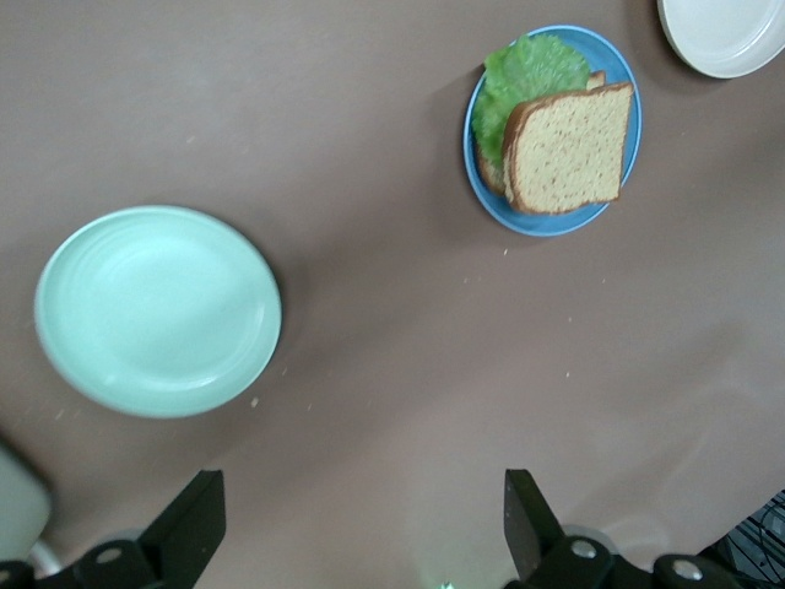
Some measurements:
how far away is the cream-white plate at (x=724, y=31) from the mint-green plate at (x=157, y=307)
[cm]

63.9

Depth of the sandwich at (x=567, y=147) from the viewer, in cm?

43.3

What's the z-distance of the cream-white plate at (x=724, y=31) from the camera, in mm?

498

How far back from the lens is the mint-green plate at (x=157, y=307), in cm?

43.6

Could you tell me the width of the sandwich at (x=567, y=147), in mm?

148

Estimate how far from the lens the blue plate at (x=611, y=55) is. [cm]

46.2

